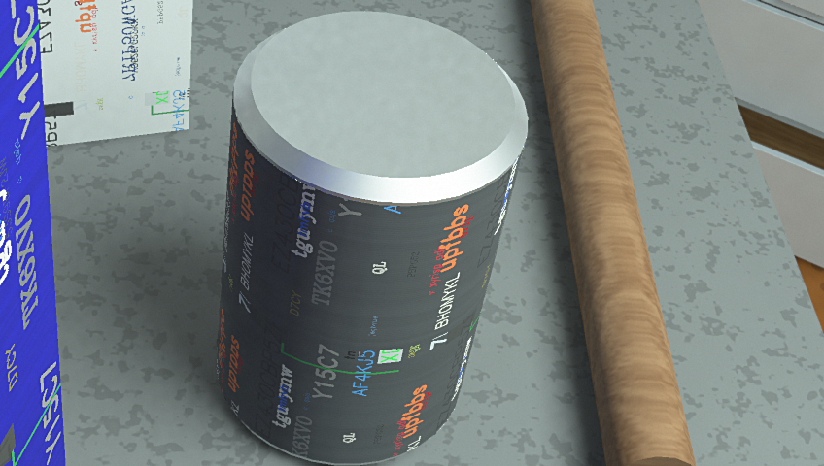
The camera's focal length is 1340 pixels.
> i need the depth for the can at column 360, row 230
about 31.4 centimetres
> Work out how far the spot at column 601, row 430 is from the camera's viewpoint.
about 39.1 centimetres
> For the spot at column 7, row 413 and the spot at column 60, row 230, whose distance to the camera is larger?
the spot at column 60, row 230
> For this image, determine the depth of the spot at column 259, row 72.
about 32.9 centimetres
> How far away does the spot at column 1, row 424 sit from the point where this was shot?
about 24.4 centimetres
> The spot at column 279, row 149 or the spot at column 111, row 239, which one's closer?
the spot at column 279, row 149
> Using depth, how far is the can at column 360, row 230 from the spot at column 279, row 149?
about 2.7 centimetres
